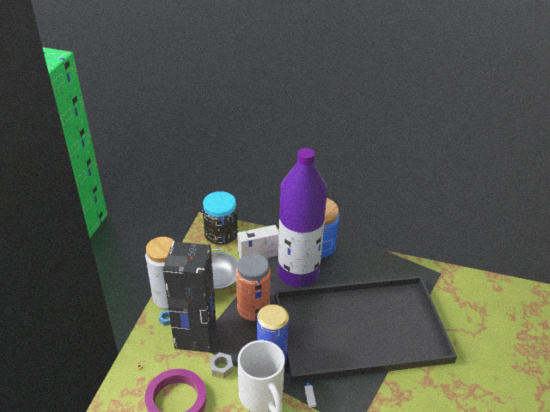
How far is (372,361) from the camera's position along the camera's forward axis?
1141 millimetres

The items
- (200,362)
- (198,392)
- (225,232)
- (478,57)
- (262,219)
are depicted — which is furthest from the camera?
(478,57)

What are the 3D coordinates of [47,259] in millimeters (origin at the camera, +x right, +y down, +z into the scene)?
(-537, 127, 1460)

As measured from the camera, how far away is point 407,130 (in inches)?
127.73

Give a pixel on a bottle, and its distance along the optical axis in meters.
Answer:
(302,221), 1.158 meters

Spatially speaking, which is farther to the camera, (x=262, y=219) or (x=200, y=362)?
(x=262, y=219)

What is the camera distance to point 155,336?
46.47 inches

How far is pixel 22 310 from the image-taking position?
4.590 feet

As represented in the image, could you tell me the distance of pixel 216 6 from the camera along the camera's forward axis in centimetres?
437.7

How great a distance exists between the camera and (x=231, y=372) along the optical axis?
3.670 ft

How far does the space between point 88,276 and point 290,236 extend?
0.736m

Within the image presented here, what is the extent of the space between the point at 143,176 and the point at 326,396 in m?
2.011

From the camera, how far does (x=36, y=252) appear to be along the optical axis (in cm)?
140.8

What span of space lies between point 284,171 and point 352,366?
6.187 feet

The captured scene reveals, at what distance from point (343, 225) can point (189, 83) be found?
1.422m

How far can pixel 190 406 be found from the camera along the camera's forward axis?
1070 millimetres

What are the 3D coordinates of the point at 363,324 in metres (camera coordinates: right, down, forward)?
(0.172, 0.230, 1.206)

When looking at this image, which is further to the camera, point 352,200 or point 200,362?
point 352,200
